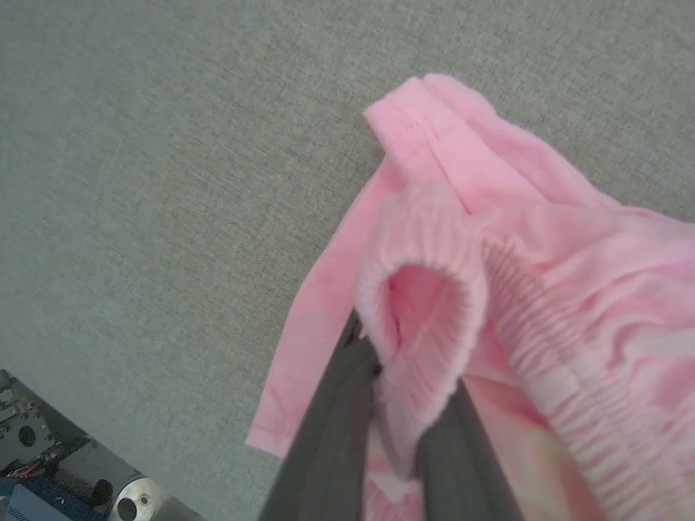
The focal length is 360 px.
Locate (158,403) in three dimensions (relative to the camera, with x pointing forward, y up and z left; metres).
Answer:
(0.161, -0.062, 0.082)

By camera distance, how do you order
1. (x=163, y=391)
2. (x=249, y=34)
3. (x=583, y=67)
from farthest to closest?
(x=163, y=391), (x=249, y=34), (x=583, y=67)

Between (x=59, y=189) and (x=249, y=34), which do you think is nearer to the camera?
(x=249, y=34)

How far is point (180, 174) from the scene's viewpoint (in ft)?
0.480

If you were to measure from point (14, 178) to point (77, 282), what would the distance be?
56 mm

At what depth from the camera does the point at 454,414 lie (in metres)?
0.064

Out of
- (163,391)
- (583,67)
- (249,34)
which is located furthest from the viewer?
(163,391)

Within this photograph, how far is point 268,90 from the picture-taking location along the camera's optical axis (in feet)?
0.451

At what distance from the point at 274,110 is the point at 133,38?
0.069m

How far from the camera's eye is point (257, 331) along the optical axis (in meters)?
0.144

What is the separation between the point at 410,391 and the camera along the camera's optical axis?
7.0 cm

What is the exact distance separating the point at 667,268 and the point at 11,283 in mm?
265

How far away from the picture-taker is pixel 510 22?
12.1 centimetres

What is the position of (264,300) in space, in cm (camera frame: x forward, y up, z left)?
(14.2, -1.6, 3.2)

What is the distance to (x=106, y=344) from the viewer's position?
16.4 cm

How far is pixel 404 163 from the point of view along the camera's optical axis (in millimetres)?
111

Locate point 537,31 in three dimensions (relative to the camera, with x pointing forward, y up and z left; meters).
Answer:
(0.119, 0.081, -0.067)

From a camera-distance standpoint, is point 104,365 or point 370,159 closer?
point 370,159

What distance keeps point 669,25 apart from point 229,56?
0.526 ft

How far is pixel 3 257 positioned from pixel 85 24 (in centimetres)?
11.1

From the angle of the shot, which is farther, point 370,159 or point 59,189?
point 59,189

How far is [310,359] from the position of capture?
13.2 centimetres

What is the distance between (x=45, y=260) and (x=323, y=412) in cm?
16.7
